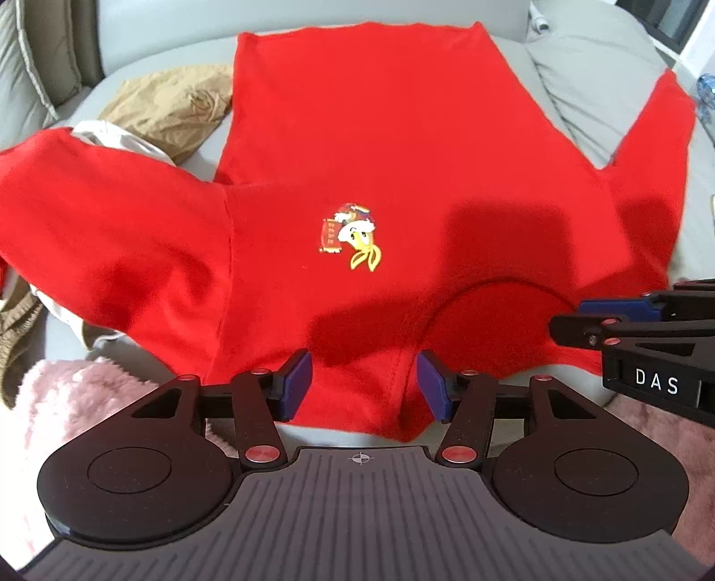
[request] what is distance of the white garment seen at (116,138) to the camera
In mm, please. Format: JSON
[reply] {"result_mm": 211}
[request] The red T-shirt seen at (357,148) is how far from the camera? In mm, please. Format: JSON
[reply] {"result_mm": 289}
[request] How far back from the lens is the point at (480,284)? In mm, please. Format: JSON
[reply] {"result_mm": 214}
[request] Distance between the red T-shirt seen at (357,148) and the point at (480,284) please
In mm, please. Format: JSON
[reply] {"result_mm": 167}
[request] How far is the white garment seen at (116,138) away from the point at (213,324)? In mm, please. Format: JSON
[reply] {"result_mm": 198}
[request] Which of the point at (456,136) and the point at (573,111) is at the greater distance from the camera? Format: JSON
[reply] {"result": "point at (573,111)"}
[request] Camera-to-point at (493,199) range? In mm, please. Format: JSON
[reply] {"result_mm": 258}
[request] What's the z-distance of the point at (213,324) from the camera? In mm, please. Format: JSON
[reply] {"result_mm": 186}
